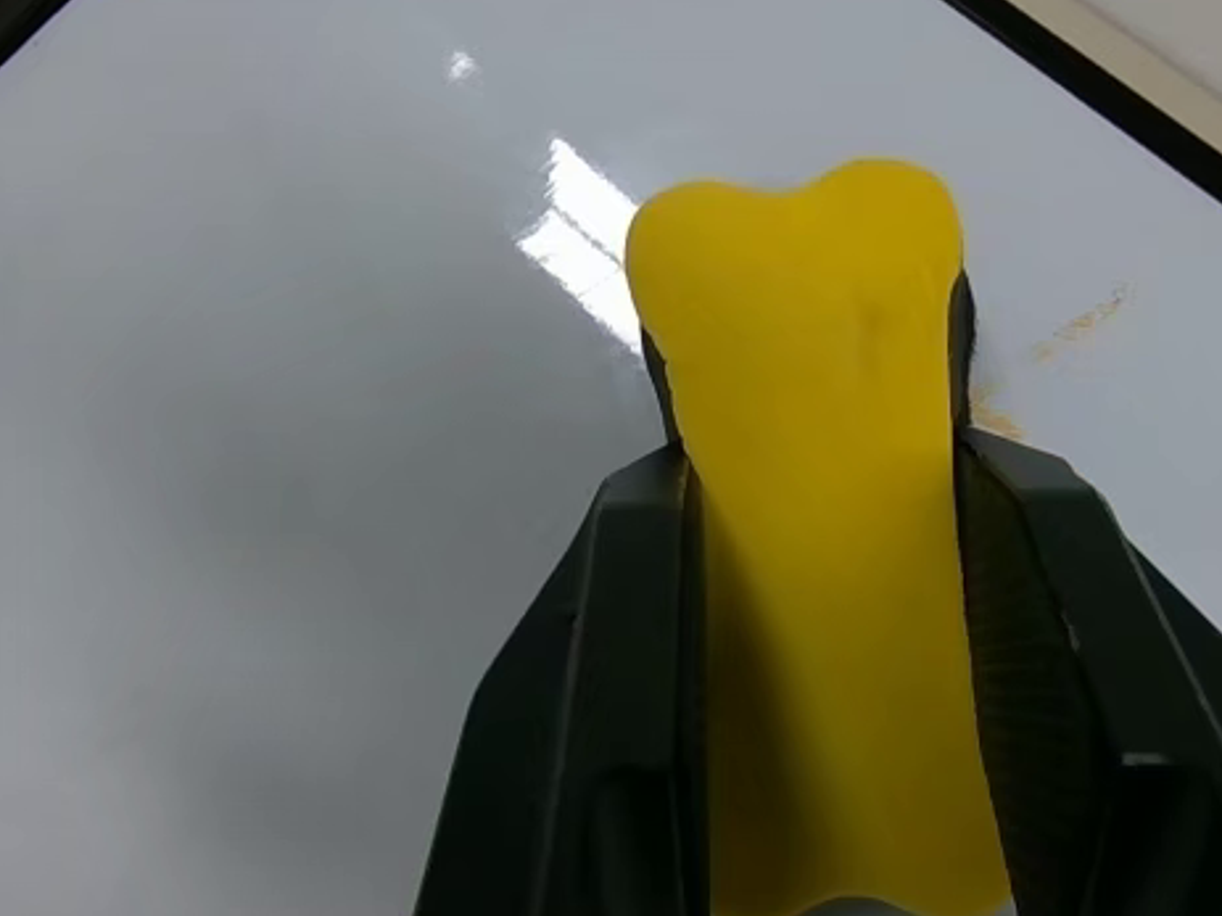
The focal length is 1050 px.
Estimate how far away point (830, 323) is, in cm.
9.6
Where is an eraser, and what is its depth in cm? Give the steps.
Pixel: (822, 545)
Edges: (790, 189), (841, 895)
Size in pixels = √((841 - 790)² + (895 - 189)²) = 708 px
Real size ≈ 6.5 cm
Depth = focal length · real size / size in pixels = 1050 · 6.5 / 708 = 9.6 cm
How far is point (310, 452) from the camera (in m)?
0.12
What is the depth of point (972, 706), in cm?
9.1
